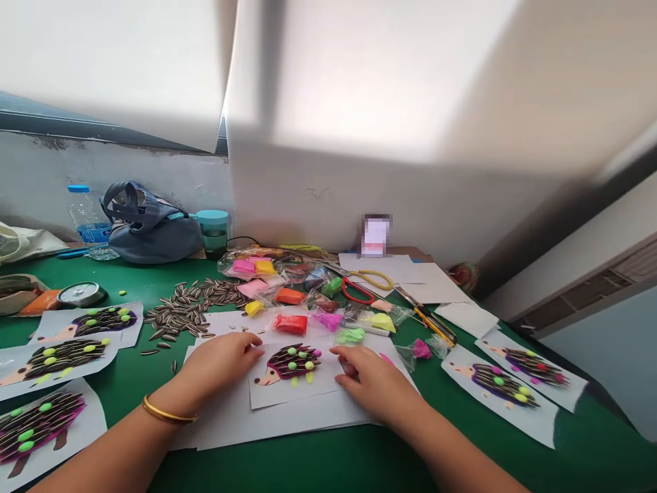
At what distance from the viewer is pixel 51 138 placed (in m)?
0.365

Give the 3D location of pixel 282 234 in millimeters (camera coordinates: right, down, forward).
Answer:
(-146, -47, 657)

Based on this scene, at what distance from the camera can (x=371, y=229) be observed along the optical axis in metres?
0.650

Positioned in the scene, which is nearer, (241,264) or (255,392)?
(255,392)

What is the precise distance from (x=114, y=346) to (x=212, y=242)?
0.325m

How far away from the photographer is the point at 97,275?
1.409 feet

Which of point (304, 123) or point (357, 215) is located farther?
point (357, 215)

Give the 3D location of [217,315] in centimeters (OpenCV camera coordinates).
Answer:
(-22.2, 18.3, 40.6)

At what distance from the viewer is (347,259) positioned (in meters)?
0.671

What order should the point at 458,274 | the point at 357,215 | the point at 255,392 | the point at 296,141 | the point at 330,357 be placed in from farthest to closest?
the point at 458,274, the point at 357,215, the point at 296,141, the point at 330,357, the point at 255,392

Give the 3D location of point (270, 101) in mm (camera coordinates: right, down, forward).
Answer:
(-112, -365, 411)

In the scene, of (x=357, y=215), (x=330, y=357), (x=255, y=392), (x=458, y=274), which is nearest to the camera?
(x=255, y=392)

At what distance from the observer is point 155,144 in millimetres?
416

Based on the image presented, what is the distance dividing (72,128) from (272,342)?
2.136 ft

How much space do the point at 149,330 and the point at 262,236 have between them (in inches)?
15.97

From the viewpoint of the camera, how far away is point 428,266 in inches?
26.31

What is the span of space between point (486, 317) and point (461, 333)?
95 millimetres

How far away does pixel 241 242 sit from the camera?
0.631 meters

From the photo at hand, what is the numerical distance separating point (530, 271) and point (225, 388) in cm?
96.8

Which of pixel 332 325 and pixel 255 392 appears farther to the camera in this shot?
pixel 332 325

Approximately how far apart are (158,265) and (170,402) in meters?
0.431

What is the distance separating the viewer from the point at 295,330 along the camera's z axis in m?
0.391

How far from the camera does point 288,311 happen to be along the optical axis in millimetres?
441
